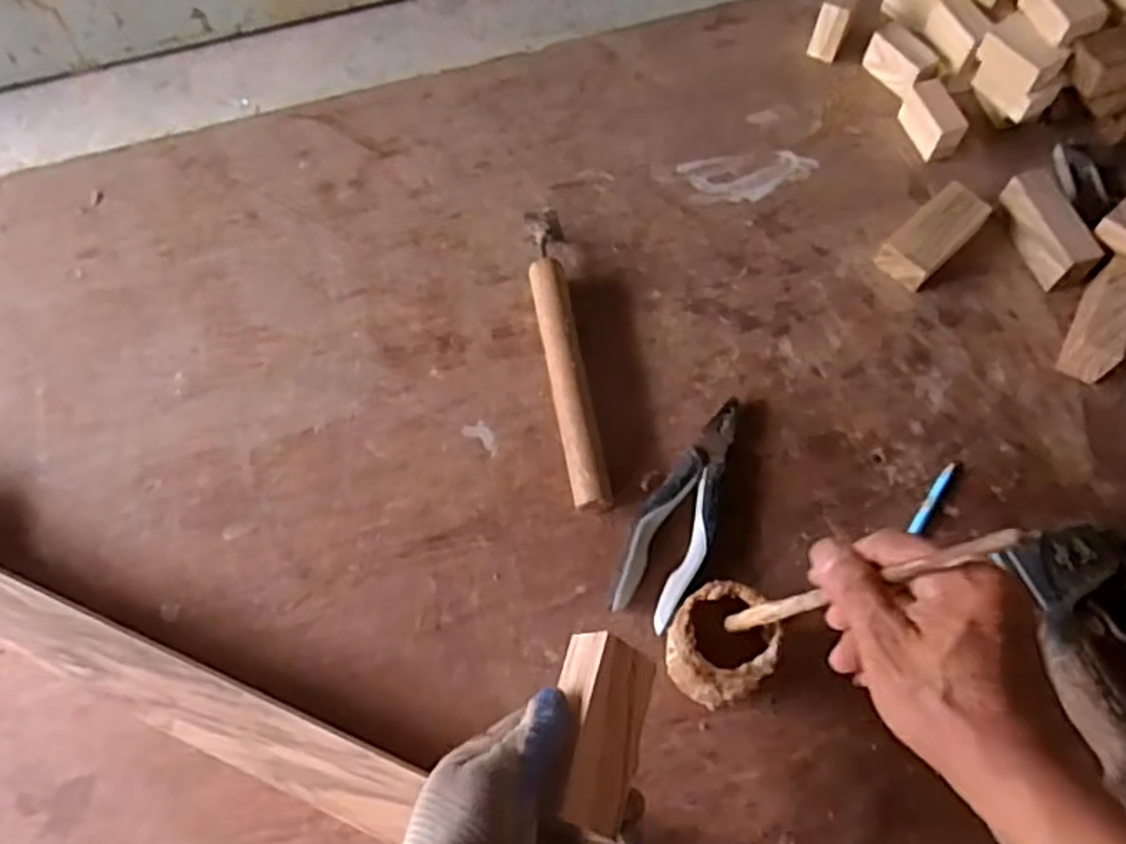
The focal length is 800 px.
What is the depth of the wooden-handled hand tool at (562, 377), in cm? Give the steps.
Edges: (538, 212), (593, 507)
True size across the line of sight ~ 25.3 cm
Apparent size = sqrt((593 - 538)**2 + (507 - 212)**2) = 300 px
Depth = focal length * true size / apparent size = 800 * 25.3 / 300 = 67.5 cm
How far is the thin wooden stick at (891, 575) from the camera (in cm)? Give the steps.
Edges: (723, 626), (1036, 531)
True size across the line of sight ~ 17.1 cm
Apparent size = sqrt((1036 - 723)**2 + (626 - 531)**2) = 327 px
Depth = focal length * true size / apparent size = 800 * 17.1 / 327 = 41.8 cm
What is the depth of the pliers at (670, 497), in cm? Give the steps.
Edges: (732, 396), (625, 608)
True size across the line of sight ~ 18.5 cm
Apparent size = sqrt((732 - 625)**2 + (608 - 396)**2) = 237 px
Depth = focal length * true size / apparent size = 800 * 18.5 / 237 = 62.4 cm
